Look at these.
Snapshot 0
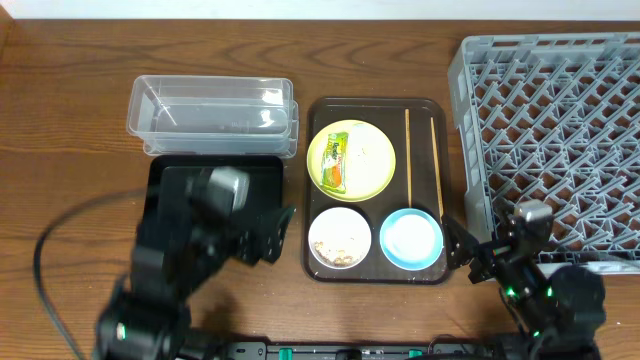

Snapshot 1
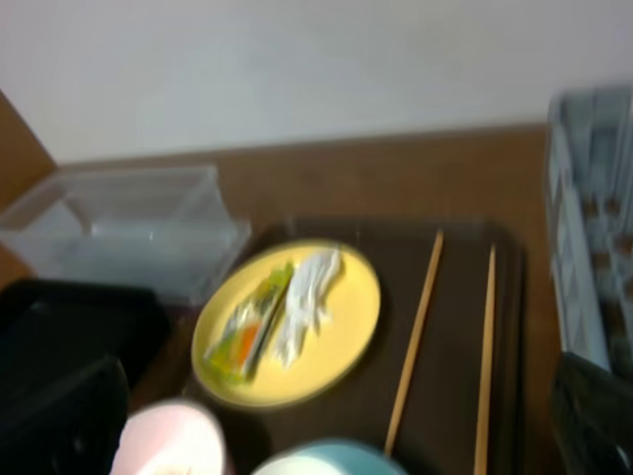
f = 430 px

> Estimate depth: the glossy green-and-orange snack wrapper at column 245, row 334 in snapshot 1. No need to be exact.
0.42 metres
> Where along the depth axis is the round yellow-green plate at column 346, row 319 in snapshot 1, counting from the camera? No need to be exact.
0.40 metres
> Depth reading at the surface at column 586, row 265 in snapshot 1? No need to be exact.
0.25 metres
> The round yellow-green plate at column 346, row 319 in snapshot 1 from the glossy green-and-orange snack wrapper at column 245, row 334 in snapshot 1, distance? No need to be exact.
0.10 metres
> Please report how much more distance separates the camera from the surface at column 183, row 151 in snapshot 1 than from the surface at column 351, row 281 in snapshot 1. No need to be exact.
0.41 metres
